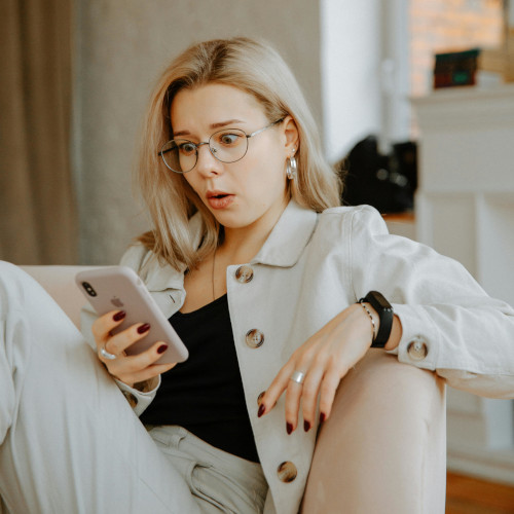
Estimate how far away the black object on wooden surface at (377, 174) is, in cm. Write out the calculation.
Endpoints: (339, 174), (417, 174)
Actual span ≈ 27.4 cm
Span in pixels = 417 − 339 = 78 px
Focal length ≈ 700 px
Distance from the camera = focal length × actual span ÷ span in pixels = 700 × 27.4 ÷ 78 = 245.9 cm
